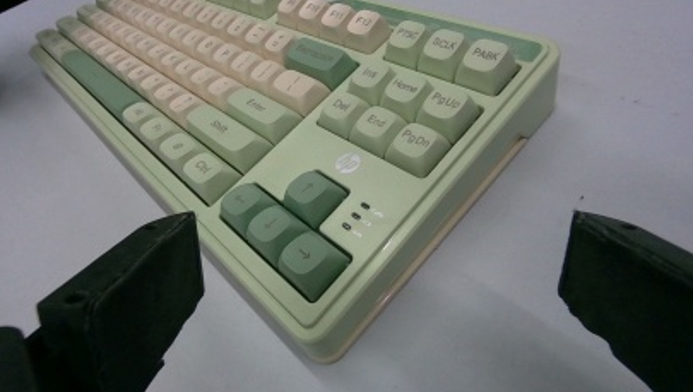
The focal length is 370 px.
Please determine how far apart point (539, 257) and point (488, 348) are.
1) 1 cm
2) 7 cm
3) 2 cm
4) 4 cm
4
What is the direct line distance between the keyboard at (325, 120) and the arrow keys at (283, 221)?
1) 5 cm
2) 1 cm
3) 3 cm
1
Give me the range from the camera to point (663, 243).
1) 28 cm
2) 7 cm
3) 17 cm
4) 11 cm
2
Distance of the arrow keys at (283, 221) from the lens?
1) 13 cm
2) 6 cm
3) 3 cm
1
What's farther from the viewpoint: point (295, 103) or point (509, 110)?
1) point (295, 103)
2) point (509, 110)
1
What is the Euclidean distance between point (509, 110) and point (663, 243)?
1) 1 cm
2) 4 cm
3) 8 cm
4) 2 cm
3
